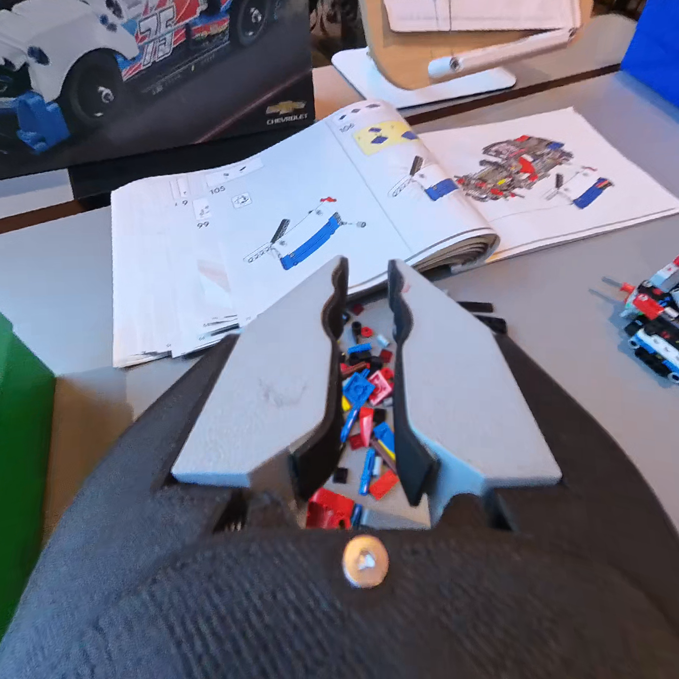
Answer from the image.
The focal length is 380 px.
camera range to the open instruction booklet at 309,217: 0.307 meters.
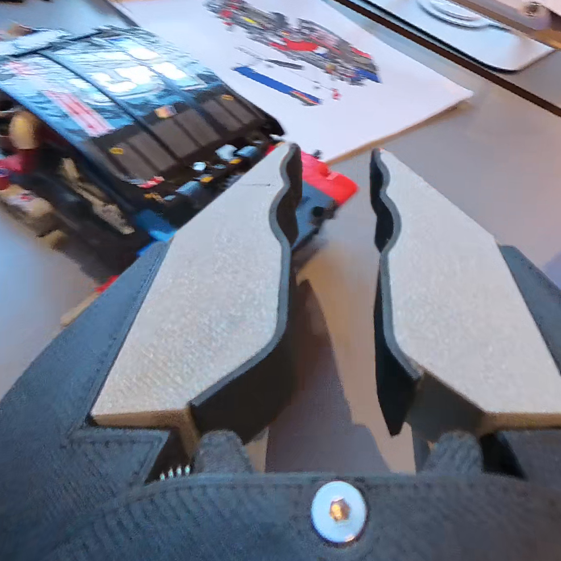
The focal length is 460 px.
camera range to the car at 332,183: 0.198 meters.
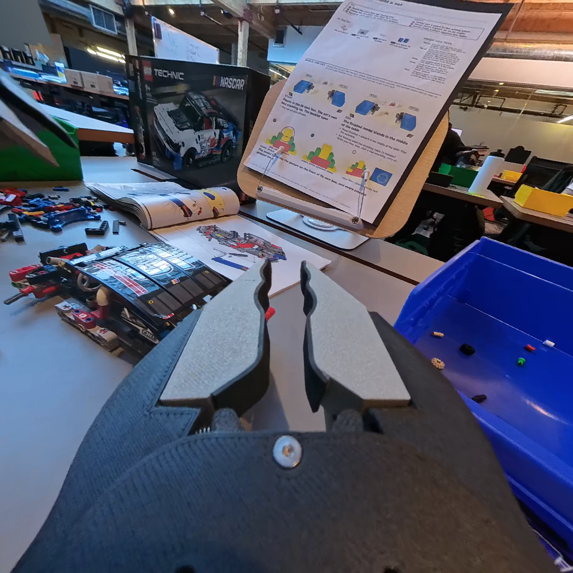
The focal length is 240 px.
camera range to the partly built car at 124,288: 0.173 meters.
